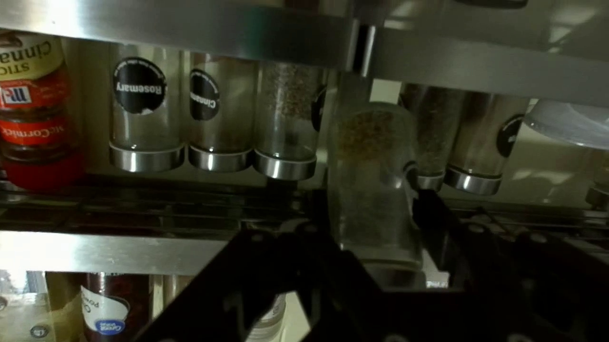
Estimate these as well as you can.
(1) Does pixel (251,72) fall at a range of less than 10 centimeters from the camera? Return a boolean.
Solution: false
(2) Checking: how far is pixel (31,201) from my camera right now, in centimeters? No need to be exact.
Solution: ~23 centimeters
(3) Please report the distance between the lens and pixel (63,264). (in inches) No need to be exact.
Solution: ~8 inches
